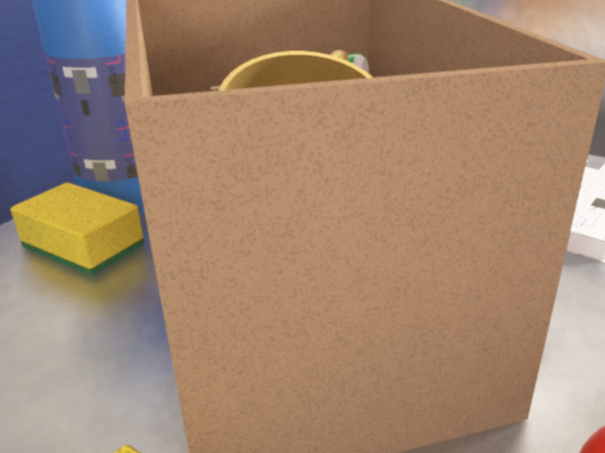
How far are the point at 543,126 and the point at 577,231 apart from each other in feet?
0.95

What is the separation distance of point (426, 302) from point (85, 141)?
390 mm

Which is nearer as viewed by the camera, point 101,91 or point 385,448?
point 385,448

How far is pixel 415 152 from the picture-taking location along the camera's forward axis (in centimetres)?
25.1

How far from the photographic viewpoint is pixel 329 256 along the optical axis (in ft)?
0.87

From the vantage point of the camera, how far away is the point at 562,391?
0.38 metres

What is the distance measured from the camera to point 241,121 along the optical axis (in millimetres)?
226

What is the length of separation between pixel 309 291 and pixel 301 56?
5.67 inches

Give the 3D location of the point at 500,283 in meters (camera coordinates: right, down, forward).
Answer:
(0.101, 0.029, 0.300)

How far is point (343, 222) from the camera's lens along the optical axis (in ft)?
0.85

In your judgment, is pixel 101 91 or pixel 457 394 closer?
pixel 457 394

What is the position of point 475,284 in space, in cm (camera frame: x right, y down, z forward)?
(8.7, 2.9, 29.6)

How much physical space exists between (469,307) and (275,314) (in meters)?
0.10

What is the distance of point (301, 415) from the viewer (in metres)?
0.31

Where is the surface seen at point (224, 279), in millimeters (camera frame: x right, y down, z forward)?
(-33, 23, 259)

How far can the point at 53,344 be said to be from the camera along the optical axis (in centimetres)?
44.1

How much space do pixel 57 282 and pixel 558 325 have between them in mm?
399

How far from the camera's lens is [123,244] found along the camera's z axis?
533mm

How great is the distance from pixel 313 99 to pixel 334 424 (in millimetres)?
180

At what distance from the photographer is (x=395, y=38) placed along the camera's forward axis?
46.6 cm
